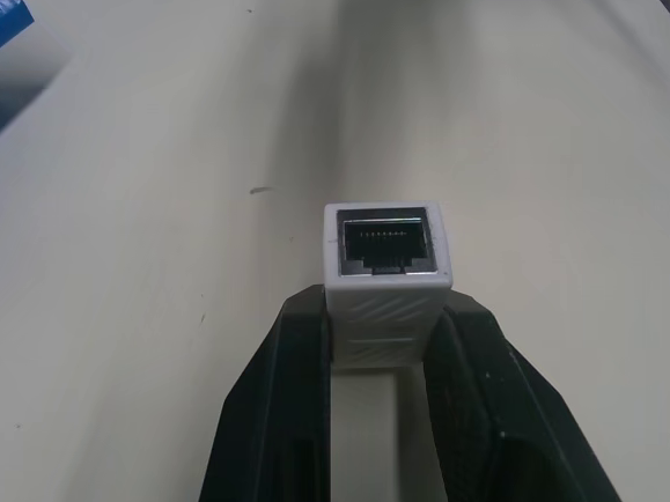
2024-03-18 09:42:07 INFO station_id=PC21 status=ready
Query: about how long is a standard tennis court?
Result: a standard tennis court is about 23.8 metres long.
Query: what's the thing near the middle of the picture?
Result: a white ethernet coupler
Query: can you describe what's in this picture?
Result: a black two-fingered gripper is holding a small white block with a network socket over a plain pale surface, with a bit of something blue in the top left corner.
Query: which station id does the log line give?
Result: the station id is PC21.
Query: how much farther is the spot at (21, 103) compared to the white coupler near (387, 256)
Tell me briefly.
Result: It's 9.5 cm deeper.
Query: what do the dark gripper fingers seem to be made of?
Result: black plastic or rubber
